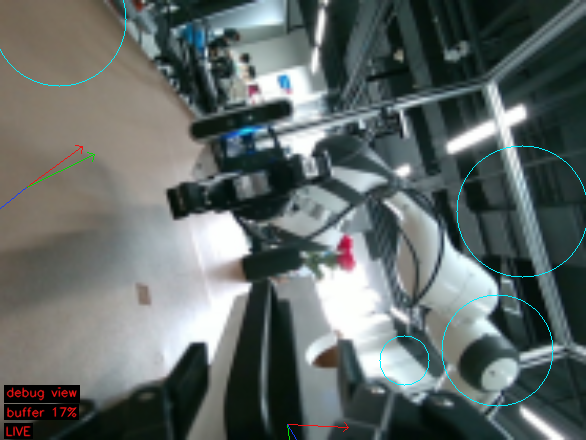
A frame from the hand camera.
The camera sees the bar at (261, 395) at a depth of 15 centimeters.
